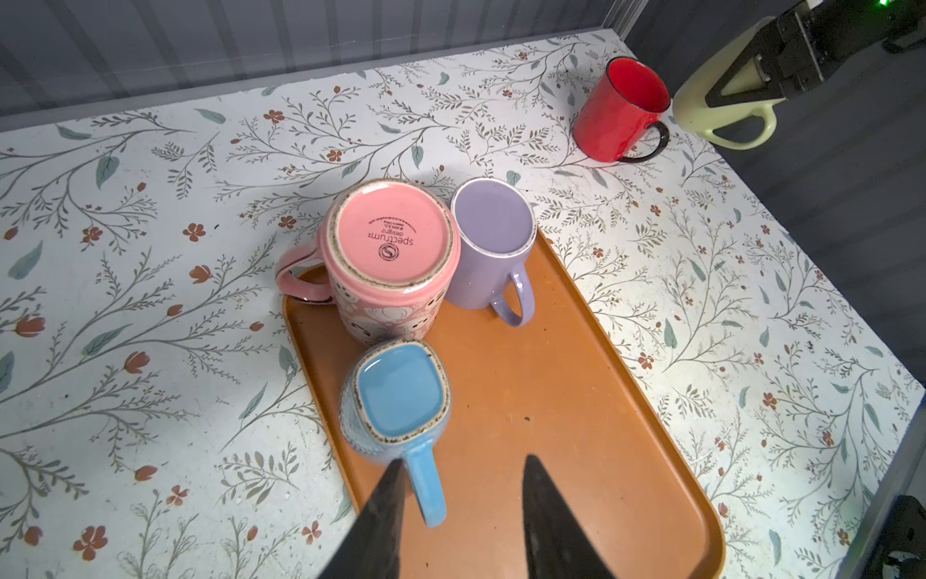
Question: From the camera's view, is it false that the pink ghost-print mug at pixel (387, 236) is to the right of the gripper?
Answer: Yes.

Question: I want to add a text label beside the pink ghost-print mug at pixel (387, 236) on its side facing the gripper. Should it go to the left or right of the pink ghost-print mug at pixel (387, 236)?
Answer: Right.

